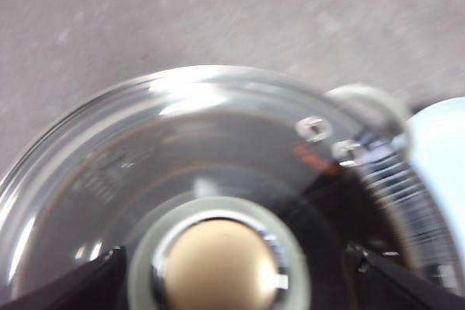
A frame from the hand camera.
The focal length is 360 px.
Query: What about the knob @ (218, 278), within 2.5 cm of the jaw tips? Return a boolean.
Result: True
